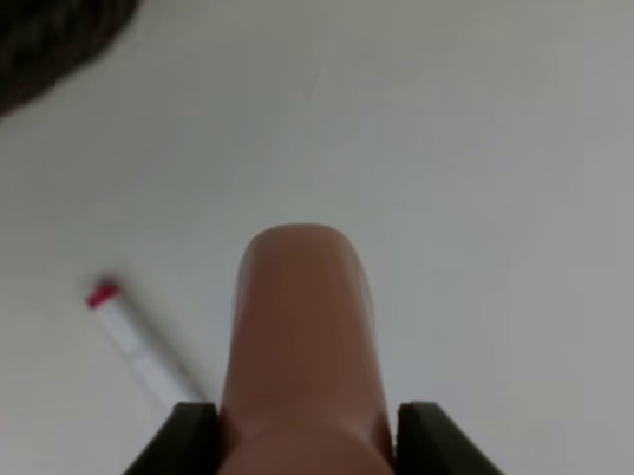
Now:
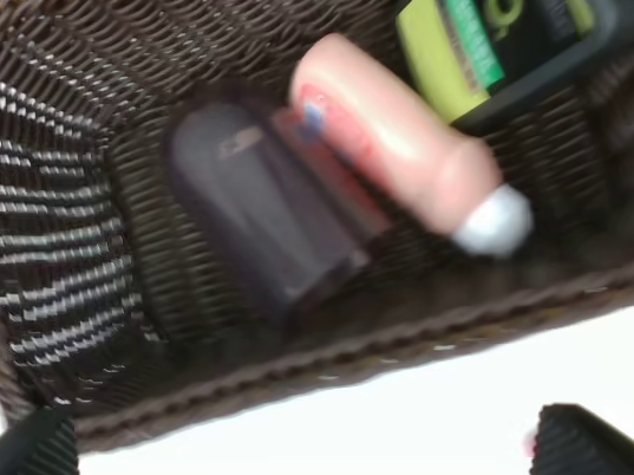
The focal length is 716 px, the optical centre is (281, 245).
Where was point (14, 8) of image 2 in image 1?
out of view
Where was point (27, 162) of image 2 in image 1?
out of view
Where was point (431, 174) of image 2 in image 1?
out of view
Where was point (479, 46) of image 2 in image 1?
out of view
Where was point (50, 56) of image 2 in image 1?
out of view
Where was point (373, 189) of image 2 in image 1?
out of view
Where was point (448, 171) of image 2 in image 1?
out of view
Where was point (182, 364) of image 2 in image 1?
out of view
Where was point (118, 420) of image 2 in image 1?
out of view
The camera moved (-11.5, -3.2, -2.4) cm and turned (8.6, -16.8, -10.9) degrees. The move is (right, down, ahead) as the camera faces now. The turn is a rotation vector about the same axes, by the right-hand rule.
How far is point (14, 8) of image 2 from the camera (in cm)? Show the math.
In image 1: out of view, so can't triangulate
Depth ≈ 30.5 cm
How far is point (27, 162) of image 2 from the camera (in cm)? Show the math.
In image 1: out of view, so can't triangulate
Depth ≈ 35.2 cm
